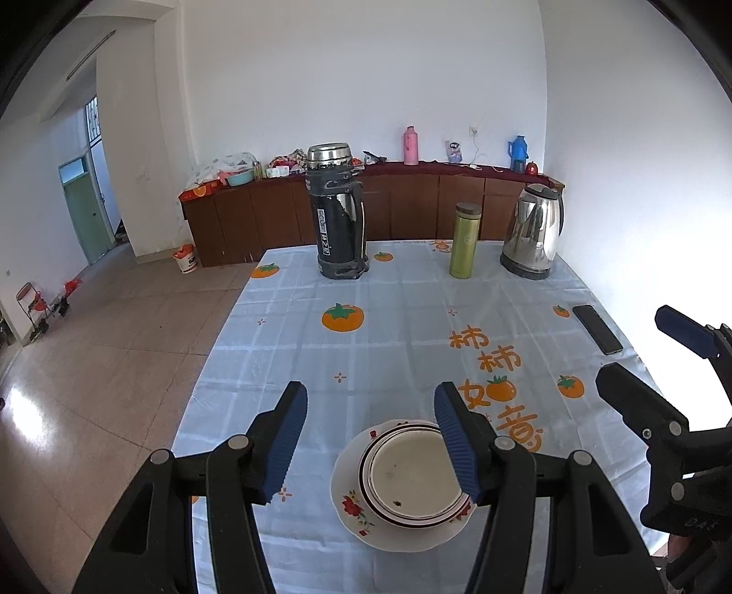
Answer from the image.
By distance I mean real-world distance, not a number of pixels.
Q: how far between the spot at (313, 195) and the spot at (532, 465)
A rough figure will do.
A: 64 cm
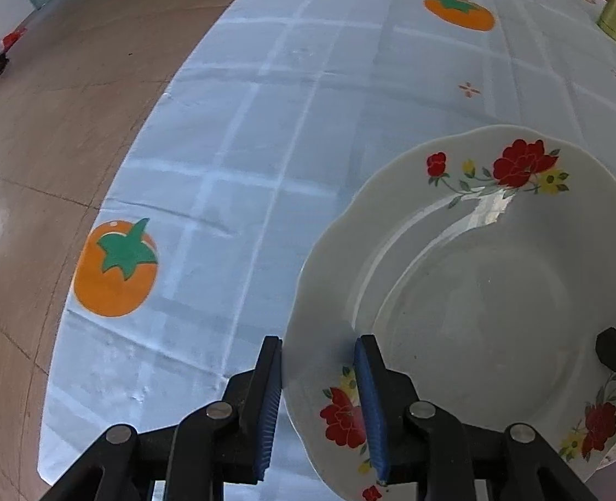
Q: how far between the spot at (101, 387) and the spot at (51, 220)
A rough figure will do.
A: 164 cm
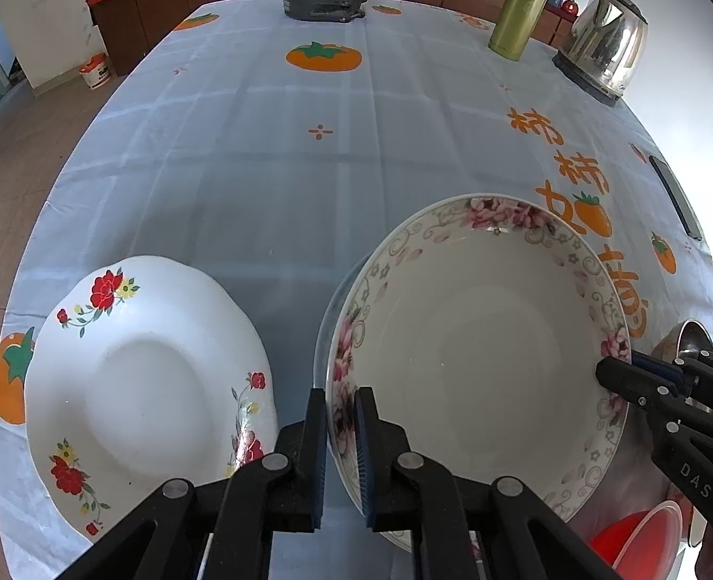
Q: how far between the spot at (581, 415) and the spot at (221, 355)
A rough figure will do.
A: 20 cm
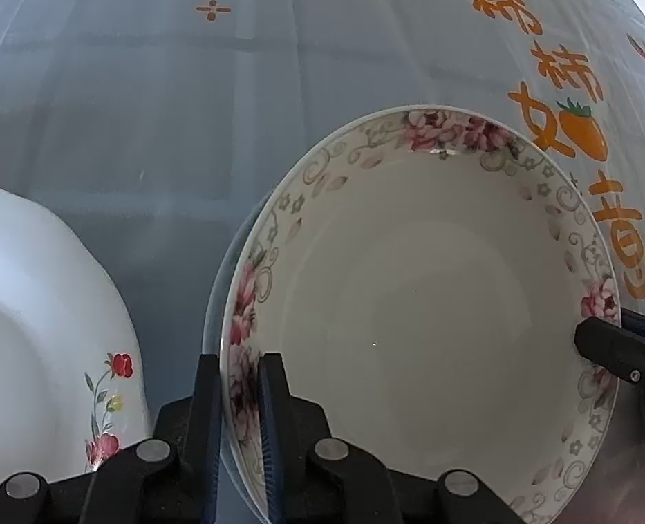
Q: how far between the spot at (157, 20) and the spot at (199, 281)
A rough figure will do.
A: 16 cm
